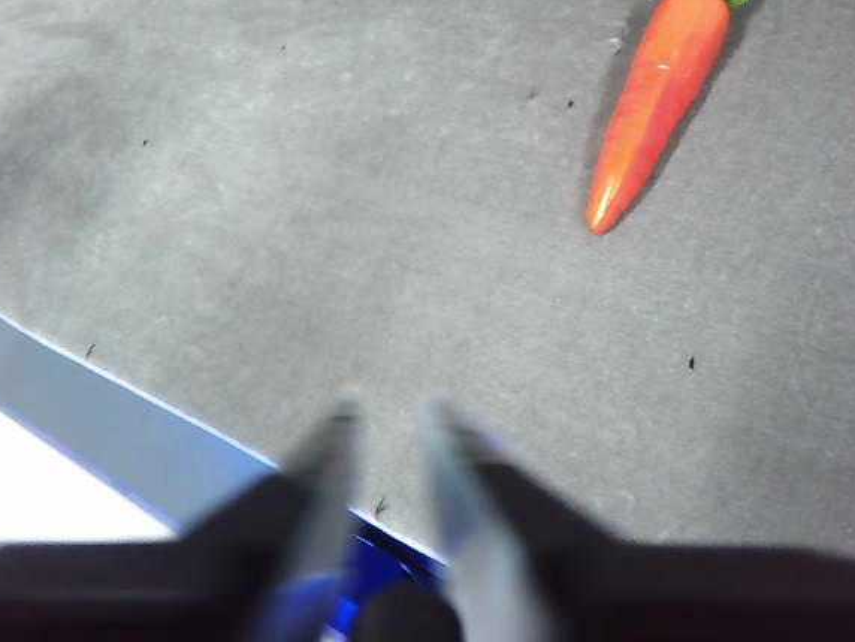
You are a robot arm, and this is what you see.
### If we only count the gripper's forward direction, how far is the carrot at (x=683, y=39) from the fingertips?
25.3 centimeters.

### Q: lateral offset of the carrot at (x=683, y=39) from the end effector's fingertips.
Right by 14.9 centimeters.

